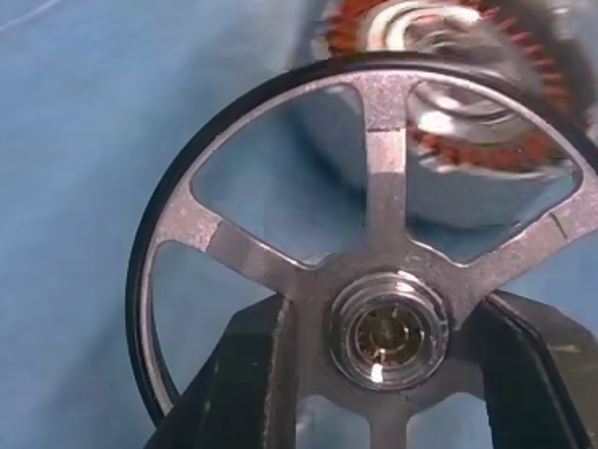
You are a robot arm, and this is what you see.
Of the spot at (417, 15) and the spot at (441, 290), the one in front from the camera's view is the spot at (441, 290).
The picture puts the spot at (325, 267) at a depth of 9.5 centimeters.
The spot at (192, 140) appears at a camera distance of 9.9 centimeters.
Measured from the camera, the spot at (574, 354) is 7.2 centimeters away.
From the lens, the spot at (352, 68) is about 9.6 centimeters away.
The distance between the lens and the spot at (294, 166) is 19.3 centimeters.
